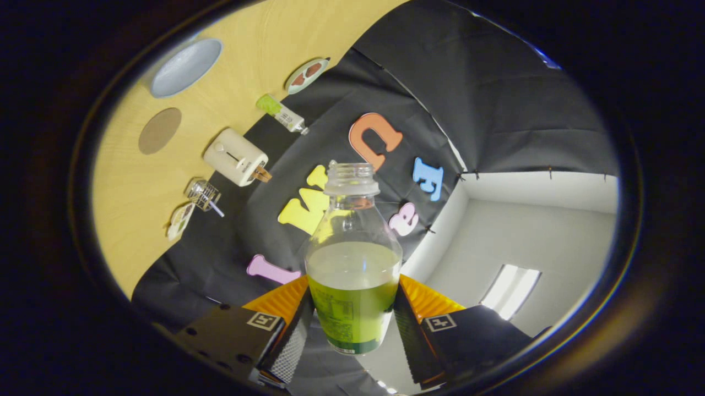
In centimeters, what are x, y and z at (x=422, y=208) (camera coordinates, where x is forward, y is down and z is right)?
(125.6, 5.7, 48.3)

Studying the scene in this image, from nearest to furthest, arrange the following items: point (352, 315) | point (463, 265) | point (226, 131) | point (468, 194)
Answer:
1. point (352, 315)
2. point (226, 131)
3. point (463, 265)
4. point (468, 194)

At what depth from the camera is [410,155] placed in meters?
1.058

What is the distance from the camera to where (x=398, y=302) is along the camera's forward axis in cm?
10.6

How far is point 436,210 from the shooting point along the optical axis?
1343 mm

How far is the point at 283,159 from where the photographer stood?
2.378ft

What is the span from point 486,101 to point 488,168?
700 mm

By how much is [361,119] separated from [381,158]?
274mm

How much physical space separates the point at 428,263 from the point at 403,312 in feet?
5.979

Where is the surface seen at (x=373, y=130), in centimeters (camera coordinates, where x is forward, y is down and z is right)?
(88.0, -44.0, 8.4)

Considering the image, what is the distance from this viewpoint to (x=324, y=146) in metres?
0.798

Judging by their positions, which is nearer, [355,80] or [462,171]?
[355,80]

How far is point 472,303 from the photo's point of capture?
3.708ft

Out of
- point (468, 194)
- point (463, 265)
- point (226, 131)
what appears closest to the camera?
point (226, 131)

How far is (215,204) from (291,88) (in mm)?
653

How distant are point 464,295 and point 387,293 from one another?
1.840m

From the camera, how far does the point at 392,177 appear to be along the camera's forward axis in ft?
3.426

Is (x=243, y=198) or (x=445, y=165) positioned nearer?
(x=243, y=198)

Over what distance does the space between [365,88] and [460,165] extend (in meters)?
1.085

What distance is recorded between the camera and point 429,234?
1462 millimetres

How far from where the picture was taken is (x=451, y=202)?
59.74 inches

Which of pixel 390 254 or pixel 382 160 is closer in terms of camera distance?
pixel 390 254

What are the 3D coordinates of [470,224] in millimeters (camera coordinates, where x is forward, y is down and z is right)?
(1692, 292, 1265)
